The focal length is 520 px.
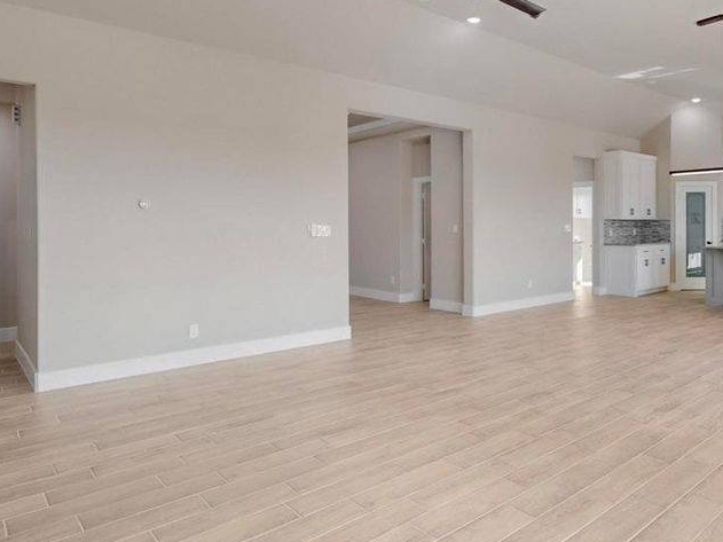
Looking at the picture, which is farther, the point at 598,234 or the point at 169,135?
the point at 598,234

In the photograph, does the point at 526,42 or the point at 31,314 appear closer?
the point at 31,314

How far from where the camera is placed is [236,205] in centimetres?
504

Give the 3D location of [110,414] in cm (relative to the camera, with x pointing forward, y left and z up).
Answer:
(354, 176, -100)

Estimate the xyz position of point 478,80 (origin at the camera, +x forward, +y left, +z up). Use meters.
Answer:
(6.85, -1.51, 2.50)

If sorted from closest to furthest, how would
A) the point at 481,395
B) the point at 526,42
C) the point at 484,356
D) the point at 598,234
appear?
the point at 481,395
the point at 484,356
the point at 526,42
the point at 598,234

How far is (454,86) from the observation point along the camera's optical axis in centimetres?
681

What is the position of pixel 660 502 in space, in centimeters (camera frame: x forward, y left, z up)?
(263, -137, -106)

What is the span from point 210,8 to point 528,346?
460 centimetres

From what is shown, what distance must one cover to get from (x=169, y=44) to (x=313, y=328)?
10.6 ft

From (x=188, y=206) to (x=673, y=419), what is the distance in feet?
13.5

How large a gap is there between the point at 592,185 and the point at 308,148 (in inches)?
270

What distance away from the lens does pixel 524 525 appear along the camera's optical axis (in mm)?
2387

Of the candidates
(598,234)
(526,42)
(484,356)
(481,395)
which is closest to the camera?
(481,395)

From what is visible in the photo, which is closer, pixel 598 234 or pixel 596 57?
pixel 596 57

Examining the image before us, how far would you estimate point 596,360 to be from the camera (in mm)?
5249

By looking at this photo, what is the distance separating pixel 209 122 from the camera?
15.7 feet

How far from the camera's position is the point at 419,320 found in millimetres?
7372

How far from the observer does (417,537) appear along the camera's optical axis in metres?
2.26

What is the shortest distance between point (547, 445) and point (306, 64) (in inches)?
167

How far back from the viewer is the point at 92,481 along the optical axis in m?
2.62

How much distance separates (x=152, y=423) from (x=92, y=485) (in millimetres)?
834

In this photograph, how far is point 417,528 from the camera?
233 cm
